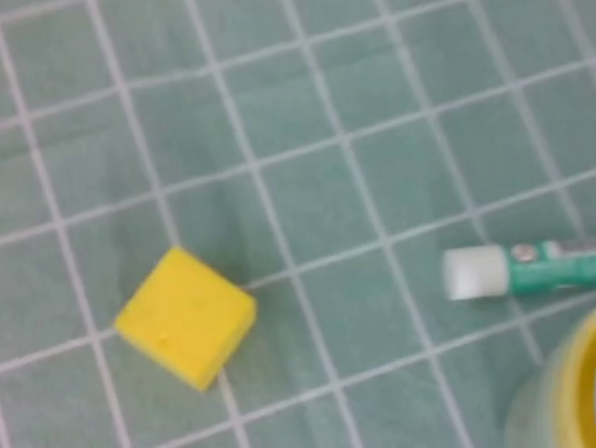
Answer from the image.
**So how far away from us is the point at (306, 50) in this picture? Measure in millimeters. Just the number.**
381

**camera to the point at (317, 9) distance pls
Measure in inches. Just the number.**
15.2

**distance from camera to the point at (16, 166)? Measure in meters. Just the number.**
0.357

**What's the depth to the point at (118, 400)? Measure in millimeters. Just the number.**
331

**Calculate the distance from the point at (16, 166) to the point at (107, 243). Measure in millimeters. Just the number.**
48

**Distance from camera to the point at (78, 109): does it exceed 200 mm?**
Yes

